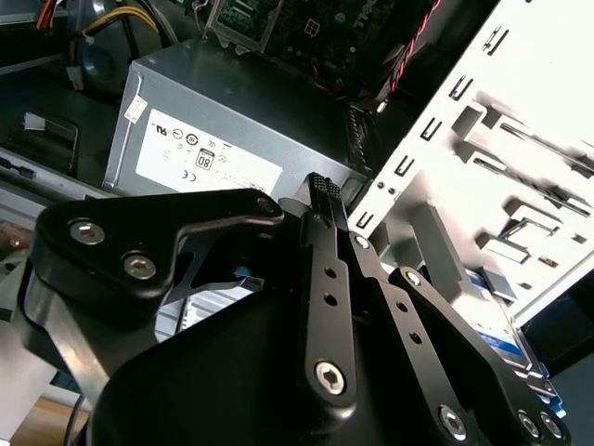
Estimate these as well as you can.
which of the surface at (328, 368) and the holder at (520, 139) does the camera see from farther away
The holder at (520, 139)

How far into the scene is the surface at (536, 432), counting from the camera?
76 mm

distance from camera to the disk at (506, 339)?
342 mm

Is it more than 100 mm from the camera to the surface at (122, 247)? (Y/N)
N

